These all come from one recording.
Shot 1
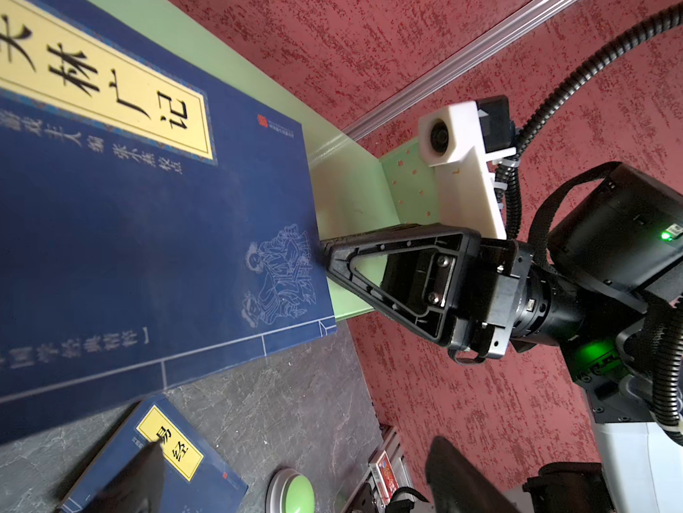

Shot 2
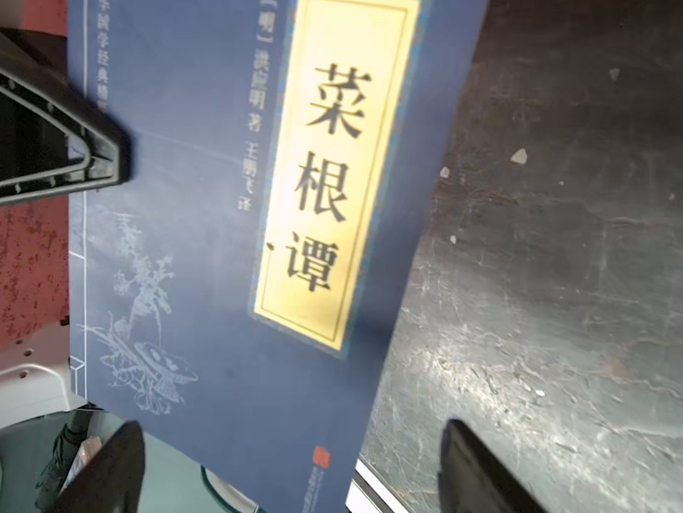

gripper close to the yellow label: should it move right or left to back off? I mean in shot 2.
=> Left
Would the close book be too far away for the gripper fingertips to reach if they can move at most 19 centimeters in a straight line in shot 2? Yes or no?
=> No
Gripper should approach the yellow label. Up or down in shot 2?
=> Up
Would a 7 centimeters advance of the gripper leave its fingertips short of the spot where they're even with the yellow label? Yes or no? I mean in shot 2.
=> No
